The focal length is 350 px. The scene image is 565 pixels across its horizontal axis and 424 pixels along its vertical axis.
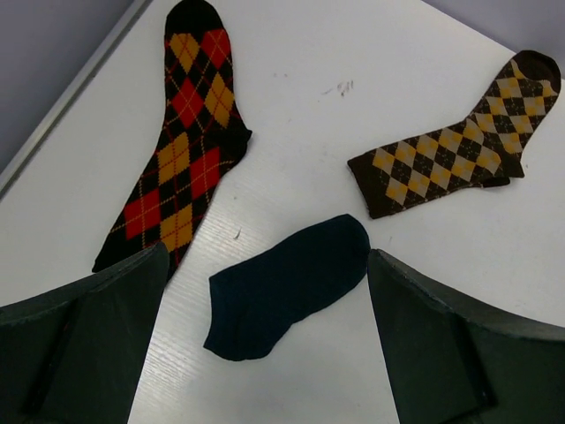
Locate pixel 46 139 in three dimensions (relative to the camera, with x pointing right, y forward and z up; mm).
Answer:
(-247, 359, 79)

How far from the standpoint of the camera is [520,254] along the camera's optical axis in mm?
397

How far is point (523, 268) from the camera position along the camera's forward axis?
394mm

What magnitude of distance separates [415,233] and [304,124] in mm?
175

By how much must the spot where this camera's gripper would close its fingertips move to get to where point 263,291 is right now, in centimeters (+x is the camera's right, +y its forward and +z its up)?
(-1.2, 19.2, -5.9)

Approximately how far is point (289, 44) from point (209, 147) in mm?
166

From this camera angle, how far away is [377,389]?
34.7 centimetres

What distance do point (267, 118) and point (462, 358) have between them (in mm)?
352

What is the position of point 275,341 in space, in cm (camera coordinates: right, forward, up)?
(-0.5, 33.9, -12.5)

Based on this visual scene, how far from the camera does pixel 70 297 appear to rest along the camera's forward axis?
0.09m

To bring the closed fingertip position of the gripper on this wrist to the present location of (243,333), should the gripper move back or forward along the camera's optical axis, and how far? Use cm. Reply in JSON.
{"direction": "forward", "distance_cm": 18.0}

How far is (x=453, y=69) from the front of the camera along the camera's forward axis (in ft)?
1.43

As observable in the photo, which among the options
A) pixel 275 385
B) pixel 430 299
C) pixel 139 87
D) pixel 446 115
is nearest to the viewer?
pixel 430 299

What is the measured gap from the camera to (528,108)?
0.43 meters

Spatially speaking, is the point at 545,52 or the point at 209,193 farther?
the point at 545,52

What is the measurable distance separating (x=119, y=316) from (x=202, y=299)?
0.24 m

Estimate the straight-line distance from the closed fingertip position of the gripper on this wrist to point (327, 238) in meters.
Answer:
0.21

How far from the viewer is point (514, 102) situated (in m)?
0.43

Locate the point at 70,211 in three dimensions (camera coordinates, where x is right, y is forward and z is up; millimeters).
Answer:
(-212, 344, 3)

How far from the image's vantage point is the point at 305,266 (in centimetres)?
35.2

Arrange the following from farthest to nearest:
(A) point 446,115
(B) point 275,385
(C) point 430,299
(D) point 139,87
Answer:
(A) point 446,115 > (D) point 139,87 > (B) point 275,385 > (C) point 430,299

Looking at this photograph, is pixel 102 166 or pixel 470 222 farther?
pixel 470 222

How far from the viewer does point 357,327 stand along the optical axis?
14.04 inches

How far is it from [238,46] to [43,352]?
0.40 metres

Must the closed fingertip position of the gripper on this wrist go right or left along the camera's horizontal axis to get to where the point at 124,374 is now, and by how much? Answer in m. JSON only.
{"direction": "left", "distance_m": 0.044}

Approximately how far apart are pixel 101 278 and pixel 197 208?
0.25 metres

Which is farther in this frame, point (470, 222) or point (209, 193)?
point (470, 222)
